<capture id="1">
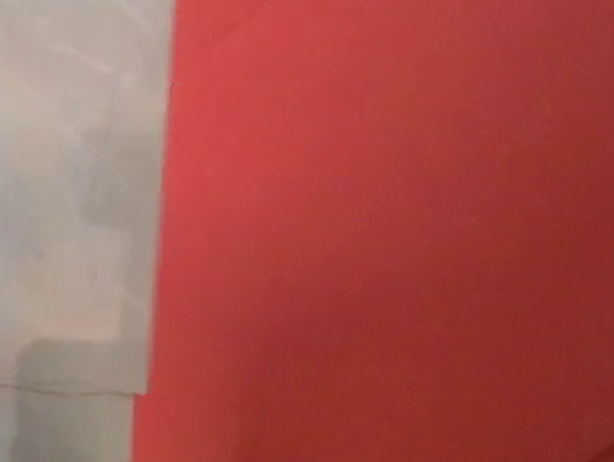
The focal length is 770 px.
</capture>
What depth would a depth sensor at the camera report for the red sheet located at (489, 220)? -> 6.8 cm
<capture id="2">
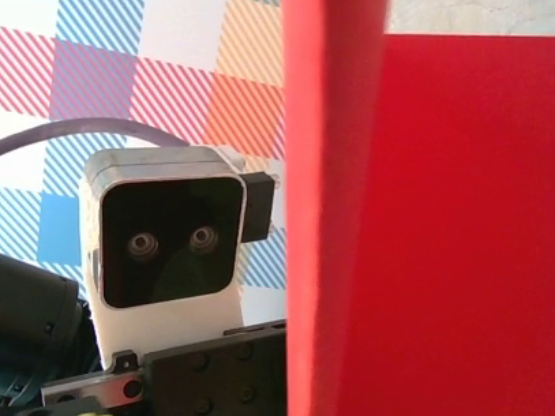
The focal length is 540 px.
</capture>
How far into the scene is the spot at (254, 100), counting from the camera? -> 65.4 cm
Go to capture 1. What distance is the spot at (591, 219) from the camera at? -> 6.3 cm
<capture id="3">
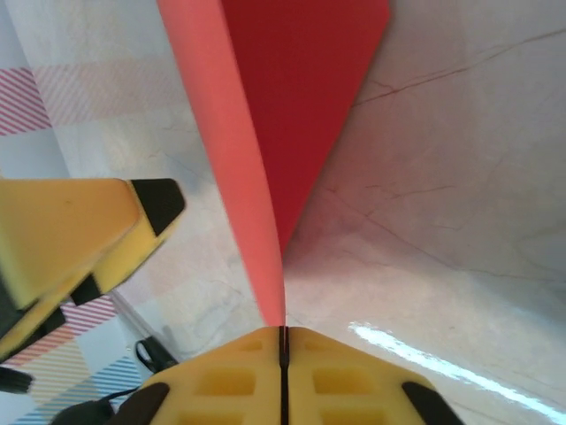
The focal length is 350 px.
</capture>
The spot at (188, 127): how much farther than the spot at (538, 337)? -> 9.8 cm
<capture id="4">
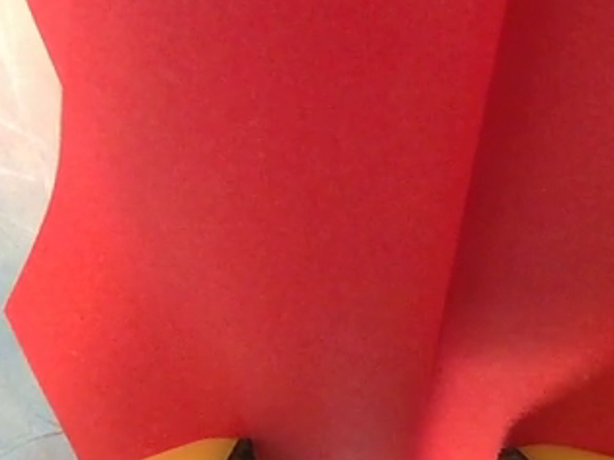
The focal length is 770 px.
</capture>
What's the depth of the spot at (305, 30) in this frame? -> 7.4 cm
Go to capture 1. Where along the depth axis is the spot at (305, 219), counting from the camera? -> 7.8 cm
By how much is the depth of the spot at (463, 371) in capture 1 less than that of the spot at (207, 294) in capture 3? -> 17.6 cm
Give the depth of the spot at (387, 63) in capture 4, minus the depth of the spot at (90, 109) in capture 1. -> -2.0 cm
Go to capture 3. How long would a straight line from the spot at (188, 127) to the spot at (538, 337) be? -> 16.7 cm
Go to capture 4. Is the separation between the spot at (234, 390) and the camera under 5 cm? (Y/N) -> N
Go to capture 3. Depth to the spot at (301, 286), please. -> 15.5 cm
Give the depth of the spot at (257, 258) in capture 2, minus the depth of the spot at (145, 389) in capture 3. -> 64.3 cm
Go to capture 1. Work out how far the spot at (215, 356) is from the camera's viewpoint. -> 8.7 cm
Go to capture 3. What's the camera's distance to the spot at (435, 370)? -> 11.3 cm
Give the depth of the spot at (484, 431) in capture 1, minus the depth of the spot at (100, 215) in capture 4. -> -2.8 cm
